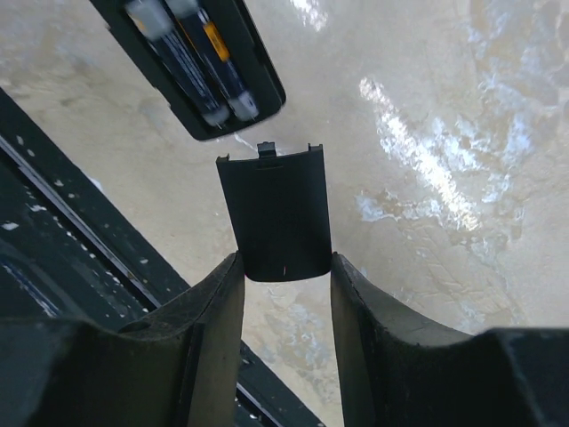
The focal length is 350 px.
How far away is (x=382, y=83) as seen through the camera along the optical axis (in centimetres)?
21.6

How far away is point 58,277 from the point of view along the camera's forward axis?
0.271 m

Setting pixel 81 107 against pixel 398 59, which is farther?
pixel 81 107

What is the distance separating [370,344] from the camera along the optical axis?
0.230 feet

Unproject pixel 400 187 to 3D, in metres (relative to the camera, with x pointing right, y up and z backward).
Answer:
(0.072, 0.021, -0.232)

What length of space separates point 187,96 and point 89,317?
24.1 cm

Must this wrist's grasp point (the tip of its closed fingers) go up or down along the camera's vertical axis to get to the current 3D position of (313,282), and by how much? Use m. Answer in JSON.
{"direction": "down", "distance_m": 0.029}

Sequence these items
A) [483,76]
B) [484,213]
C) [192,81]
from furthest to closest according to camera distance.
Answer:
[484,213], [483,76], [192,81]

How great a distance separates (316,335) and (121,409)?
0.236m

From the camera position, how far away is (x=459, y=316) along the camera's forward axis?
0.252 m

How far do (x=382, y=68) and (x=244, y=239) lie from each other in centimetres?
14.6

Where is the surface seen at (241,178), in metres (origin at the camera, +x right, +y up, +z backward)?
(-0.018, 0.014, -0.125)

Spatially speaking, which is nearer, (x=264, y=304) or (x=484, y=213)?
(x=484, y=213)

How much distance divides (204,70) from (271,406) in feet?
0.897

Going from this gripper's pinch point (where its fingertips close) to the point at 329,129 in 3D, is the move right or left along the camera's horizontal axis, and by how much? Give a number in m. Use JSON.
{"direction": "right", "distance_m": 0.026}

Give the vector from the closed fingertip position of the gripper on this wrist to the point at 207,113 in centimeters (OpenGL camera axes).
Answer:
(-2.6, 5.2, 3.5)

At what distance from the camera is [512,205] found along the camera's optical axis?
0.227 meters

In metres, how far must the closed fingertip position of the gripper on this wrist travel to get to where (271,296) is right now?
0.121

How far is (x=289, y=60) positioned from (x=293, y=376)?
0.234 metres

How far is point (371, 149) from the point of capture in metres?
0.227

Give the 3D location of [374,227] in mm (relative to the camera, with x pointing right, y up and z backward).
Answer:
(57, -6, -241)

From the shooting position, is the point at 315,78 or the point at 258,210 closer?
the point at 258,210

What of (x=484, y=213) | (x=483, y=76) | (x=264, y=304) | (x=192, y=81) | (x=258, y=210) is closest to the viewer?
(x=192, y=81)

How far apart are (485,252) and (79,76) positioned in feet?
0.984

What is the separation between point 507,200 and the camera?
0.227m

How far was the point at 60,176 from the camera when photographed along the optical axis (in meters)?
0.255

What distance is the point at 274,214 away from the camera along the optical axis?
0.133 meters
